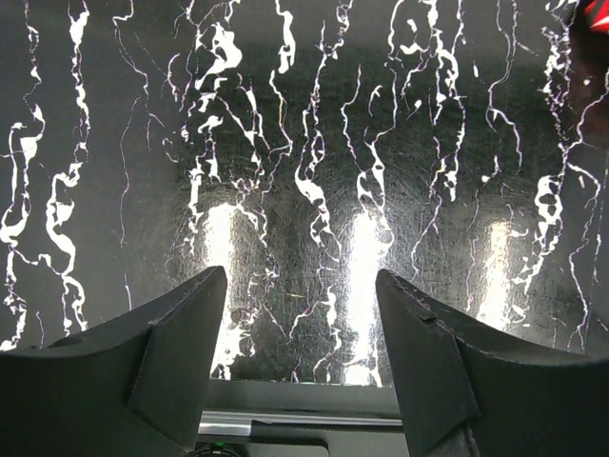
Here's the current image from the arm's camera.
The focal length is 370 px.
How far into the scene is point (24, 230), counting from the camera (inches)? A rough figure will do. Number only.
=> 13
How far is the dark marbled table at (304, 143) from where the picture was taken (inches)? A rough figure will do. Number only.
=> 13
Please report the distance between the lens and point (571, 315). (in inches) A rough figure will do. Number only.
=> 13
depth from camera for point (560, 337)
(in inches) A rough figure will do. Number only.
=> 14
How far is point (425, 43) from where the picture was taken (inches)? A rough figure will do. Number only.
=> 13
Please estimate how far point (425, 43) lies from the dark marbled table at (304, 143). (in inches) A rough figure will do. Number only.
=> 5
